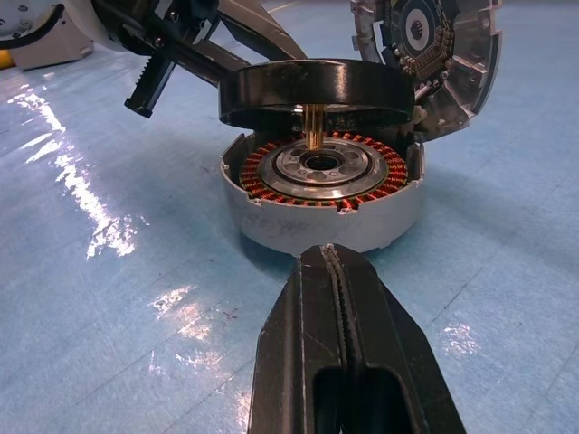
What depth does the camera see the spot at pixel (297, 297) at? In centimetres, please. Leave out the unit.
7.2
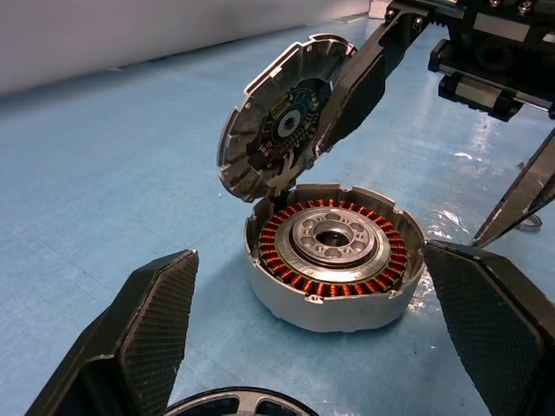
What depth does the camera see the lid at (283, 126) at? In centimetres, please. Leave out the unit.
16.7
